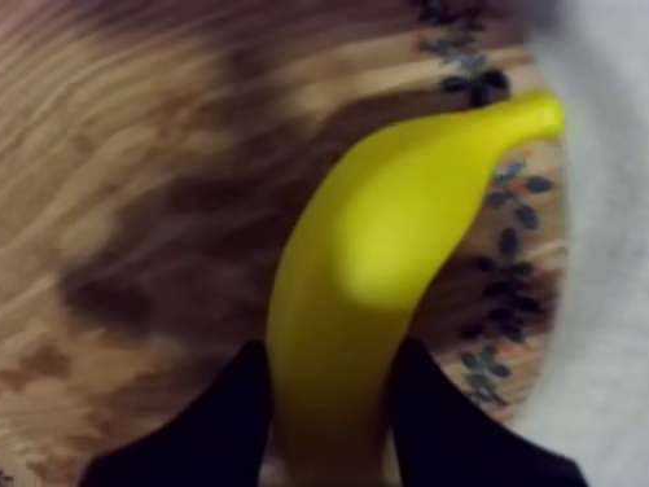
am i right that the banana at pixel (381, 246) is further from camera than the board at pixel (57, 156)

No.

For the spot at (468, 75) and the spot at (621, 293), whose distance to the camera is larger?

spot at (621, 293)

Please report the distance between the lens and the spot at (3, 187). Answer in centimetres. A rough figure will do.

15

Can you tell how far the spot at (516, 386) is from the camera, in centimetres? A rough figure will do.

16

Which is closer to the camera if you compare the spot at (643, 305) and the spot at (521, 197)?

spot at (521, 197)

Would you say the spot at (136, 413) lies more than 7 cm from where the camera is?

Yes.

